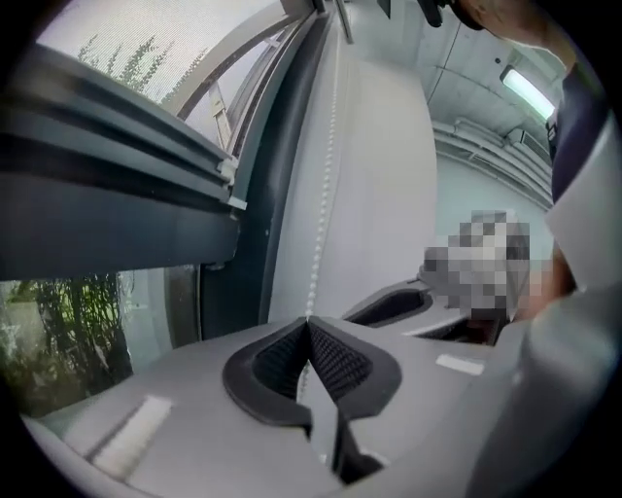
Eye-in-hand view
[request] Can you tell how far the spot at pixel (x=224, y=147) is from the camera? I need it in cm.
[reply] 19.1 centimetres
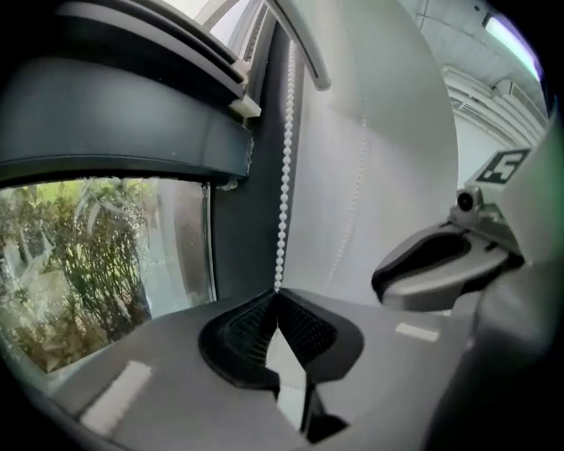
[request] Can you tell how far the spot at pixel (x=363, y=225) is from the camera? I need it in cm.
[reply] 16.4 centimetres
